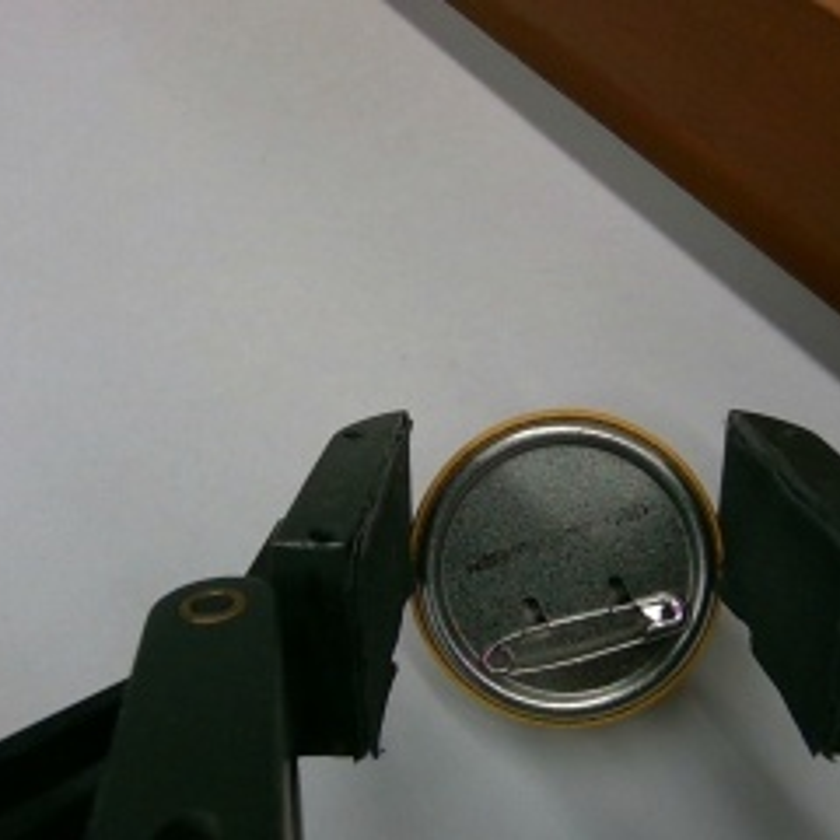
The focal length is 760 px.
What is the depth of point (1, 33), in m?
0.191
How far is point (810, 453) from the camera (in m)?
0.086
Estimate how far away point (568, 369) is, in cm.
14.0
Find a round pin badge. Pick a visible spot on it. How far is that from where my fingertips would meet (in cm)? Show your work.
Where the fingertips would meet: pixel (562, 478), depth: about 11.2 cm
Round pin badge: pixel (568, 568), depth: about 9.2 cm
Ahead = object depth - fingertip depth = 9.2 - 11.2 = -2.0 cm
Right of the fingertips: about -0.1 cm
Down from the fingertips: about 1.0 cm
Straight-line distance = sqrt(ahead^2 + right^2 + down^2) = sqrt((-2.0)^2 + (-0.1)^2 + 1.0^2) = 2.2 cm
